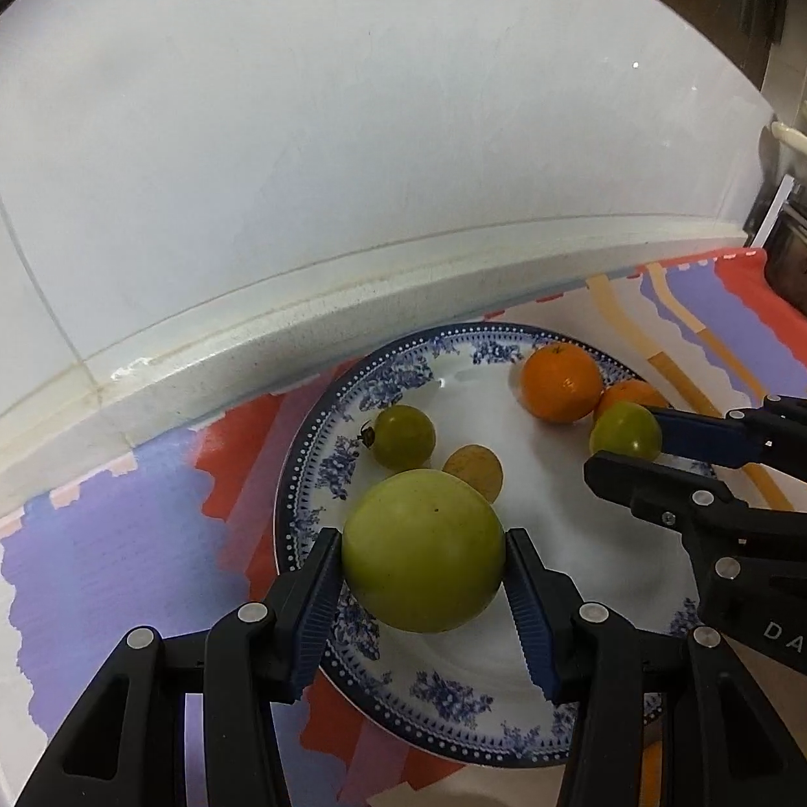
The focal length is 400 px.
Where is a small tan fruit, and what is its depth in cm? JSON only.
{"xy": [475, 470], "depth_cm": 15.9}
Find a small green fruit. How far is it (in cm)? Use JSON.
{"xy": [624, 428], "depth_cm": 13.7}
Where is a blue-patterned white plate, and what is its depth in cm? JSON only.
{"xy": [589, 567], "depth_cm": 15.8}
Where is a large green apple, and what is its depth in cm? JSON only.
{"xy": [423, 559], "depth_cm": 9.0}
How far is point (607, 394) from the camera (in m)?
0.18
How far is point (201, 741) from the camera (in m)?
0.11
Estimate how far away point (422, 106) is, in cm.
12.8
